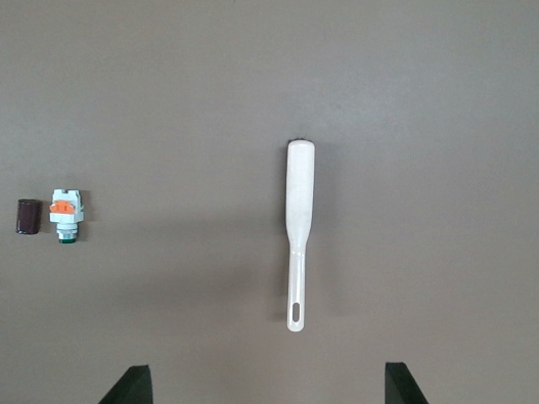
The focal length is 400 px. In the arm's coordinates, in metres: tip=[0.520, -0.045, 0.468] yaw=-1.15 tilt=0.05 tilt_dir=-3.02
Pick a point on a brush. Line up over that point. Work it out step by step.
Brush: at (299, 220)
Where the gripper would land: (289, 219)
Offset right in the picture ≈ 0.015 m
Offset up in the picture ≈ -0.001 m
Picture right, in the arm's axes = (cos(yaw), sin(yaw)) = (cos(-1.15), sin(-1.15)) = (0.408, -0.913)
Picture up, in the arm's axes = (-sin(yaw), cos(yaw)) = (0.913, 0.408)
Move = offset right × picture right + offset up × picture up = 0.015 × (0.408, -0.913) + (-0.001) × (0.913, 0.408) = (0.005, -0.014) m
New position = tip + move = (0.520, -0.045) + (0.005, -0.014) = (0.525, -0.059) m
Distance to move = √(0.005² + (-0.014)²) = 0.015 m
Lined up to begin with (within 0.02 m)? 0.015 < 0.02, so yes
